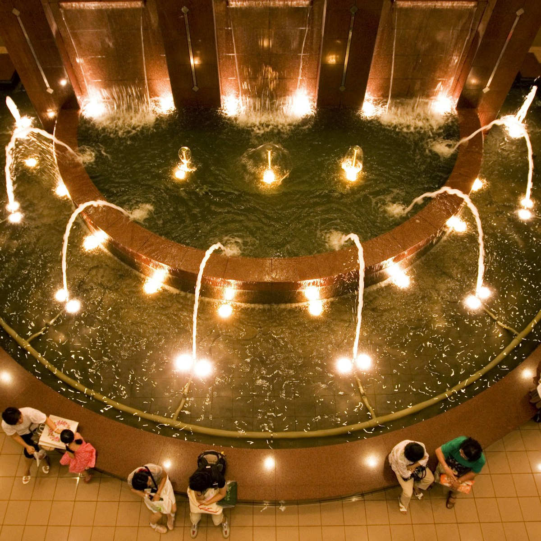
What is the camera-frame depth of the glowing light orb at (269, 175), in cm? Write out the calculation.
Edge pixels: (269, 168), (269, 184)
True span across the line of sight ≈ 23.8 cm
Span in pixels = 184 - 168 = 16 px
Focal length ≈ 480 px
Depth = focal length * true span / span in pixels = 480 * 23.8 / 16 = 714.0 cm
